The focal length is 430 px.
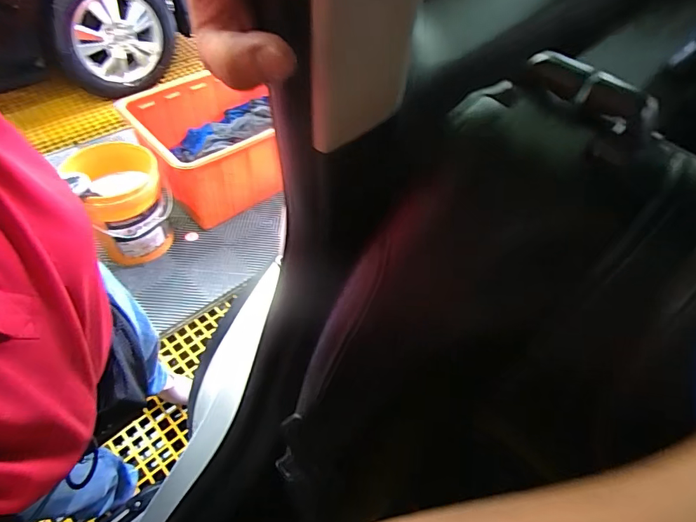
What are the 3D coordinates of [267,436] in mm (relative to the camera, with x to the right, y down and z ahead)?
(-105, 228, 558)

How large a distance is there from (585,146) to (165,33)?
8.847 ft

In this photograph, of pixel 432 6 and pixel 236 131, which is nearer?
pixel 432 6

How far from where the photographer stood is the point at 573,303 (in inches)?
10.66

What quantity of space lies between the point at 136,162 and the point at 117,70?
1100 mm

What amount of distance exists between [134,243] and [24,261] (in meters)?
1.528

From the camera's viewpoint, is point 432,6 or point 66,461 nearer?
point 66,461

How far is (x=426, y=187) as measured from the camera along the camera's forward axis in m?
0.297

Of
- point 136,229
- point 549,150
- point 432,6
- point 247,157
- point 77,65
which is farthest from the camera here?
point 77,65

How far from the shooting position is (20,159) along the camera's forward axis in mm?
278

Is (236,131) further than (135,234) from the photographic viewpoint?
Yes

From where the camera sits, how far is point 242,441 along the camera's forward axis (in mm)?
561

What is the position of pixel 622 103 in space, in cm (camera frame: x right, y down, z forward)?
(15.1, -8.7, 23.8)

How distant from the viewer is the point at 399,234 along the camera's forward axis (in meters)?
0.324

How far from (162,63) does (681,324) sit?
9.209 feet

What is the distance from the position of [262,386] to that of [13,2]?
2.593 metres

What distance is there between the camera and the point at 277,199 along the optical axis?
75.87 inches

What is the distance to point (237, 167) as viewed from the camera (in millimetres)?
1752

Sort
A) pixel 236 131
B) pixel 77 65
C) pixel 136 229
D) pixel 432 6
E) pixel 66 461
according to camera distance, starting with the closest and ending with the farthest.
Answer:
pixel 66 461
pixel 432 6
pixel 136 229
pixel 236 131
pixel 77 65

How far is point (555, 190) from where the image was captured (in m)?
0.257

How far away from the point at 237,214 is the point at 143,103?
60.4 cm

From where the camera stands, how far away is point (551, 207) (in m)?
0.262

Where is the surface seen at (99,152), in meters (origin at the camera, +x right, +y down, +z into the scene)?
(-0.931, -0.408, 1.609)
